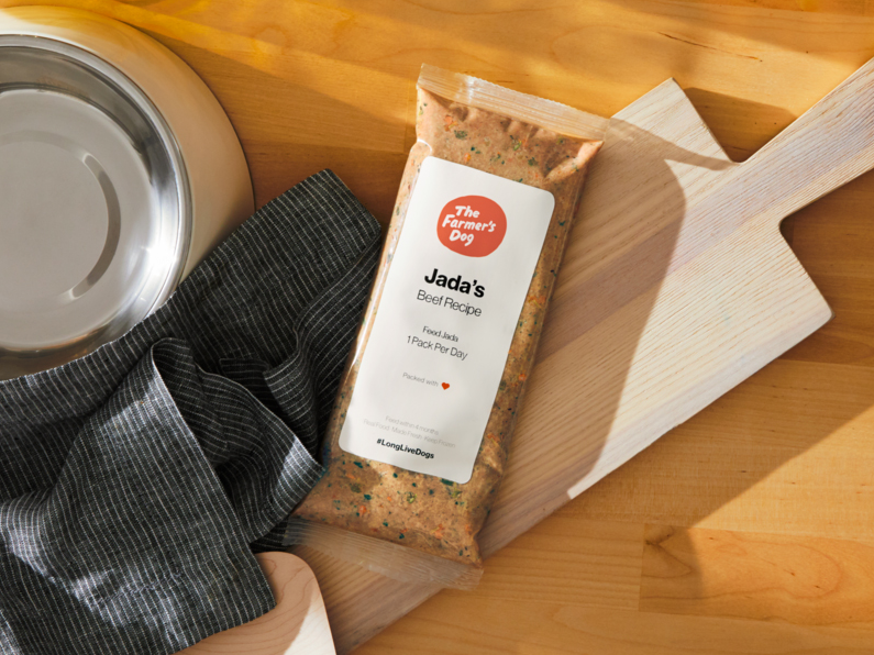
### How long would a straight line from the spot at pixel (561, 546) to the white product label located at (445, 320) be?
16.6 cm

### Between the ground beef food mixture located at (428, 495) and the spot at pixel (731, 241), how far is it?
23.0 cm

### For the log: distance between the cutting board handle located at (841, 136) and the spot at pixel (140, 376)?
42.7 cm

### How far does the ground beef food mixture located at (428, 495) lie from the point of view of this shot?
49.5 cm

### what is distance of the cutting board handle located at (841, 136) to the camera
51.3 cm

